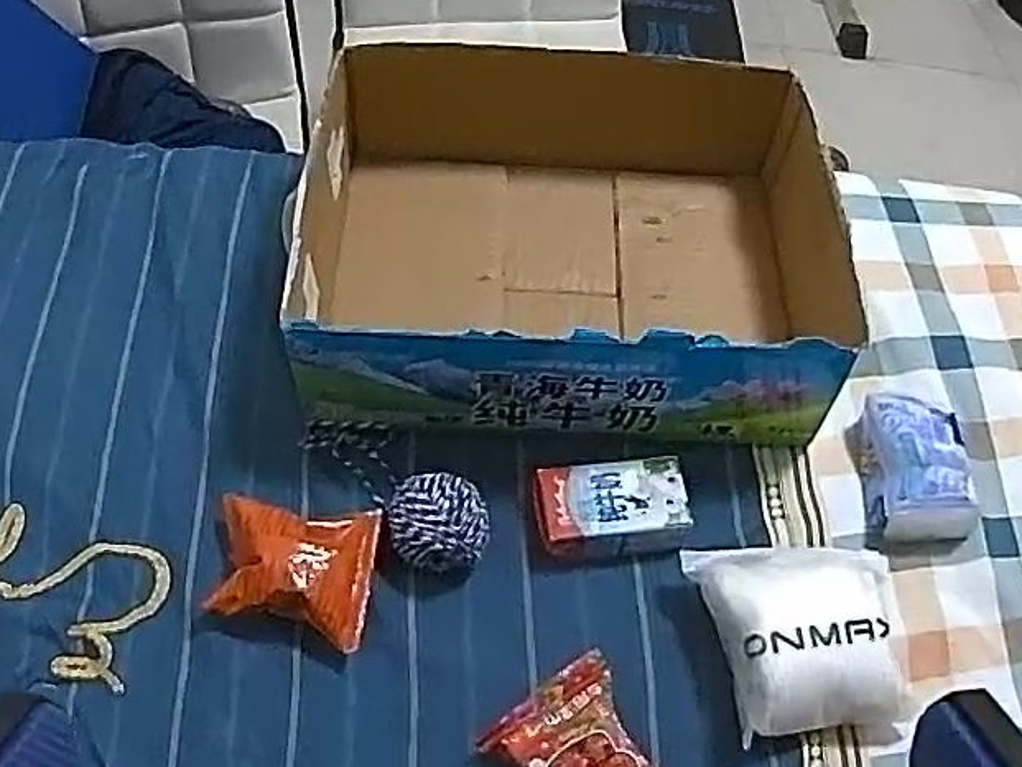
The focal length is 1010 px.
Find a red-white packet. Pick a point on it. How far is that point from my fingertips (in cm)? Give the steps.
Where the fingertips would meet: pixel (489, 666), depth ~ 13.1 cm
Red-white packet: pixel (614, 506), depth ~ 50.6 cm
Ahead = object depth - fingertip depth = 50.6 - 13.1 = 37.5 cm
Right of the fingertips ~ 6.2 cm
Down from the fingertips ~ 1.7 cm
Total distance = sqrt(ahead**2 + right**2 + down**2) = sqrt(37.5**2 + 6.2**2 + 1.7**2) = 38.0 cm
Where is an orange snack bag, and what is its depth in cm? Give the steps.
Pixel: (295, 573)
Edge pixels: (227, 559), (370, 584)
Size in pixels = sqrt((370 - 227)**2 + (584 - 559)**2) = 145 px
Real size ~ 6.9 cm
Distance from the camera = focal length * real size / size in pixels = 1010 * 6.9 / 145 = 48.1 cm
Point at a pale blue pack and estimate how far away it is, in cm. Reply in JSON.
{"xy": [914, 468], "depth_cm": 51.6}
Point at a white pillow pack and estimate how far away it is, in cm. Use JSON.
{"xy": [803, 639], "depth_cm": 45.1}
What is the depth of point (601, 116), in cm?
64.8
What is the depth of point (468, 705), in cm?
46.3
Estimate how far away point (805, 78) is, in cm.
199.7
